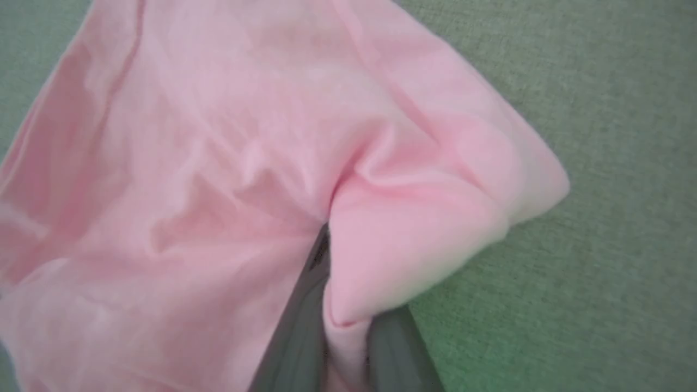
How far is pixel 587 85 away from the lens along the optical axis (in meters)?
0.09

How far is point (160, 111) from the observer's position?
115 millimetres

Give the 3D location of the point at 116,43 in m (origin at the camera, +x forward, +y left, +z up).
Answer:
(0.124, 0.112, 0.085)

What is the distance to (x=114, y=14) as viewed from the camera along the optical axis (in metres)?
0.12

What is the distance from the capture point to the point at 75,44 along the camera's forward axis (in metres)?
0.12

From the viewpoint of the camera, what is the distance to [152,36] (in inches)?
4.76

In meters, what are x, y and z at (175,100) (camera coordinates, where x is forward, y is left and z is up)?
(0.114, 0.075, 0.051)

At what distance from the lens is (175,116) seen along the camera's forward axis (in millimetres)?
113

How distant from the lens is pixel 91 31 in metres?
0.12

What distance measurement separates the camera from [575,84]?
0.291ft

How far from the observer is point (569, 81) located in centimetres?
8.9

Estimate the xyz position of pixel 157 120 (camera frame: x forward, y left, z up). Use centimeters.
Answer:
(11.5, 8.3, 4.2)
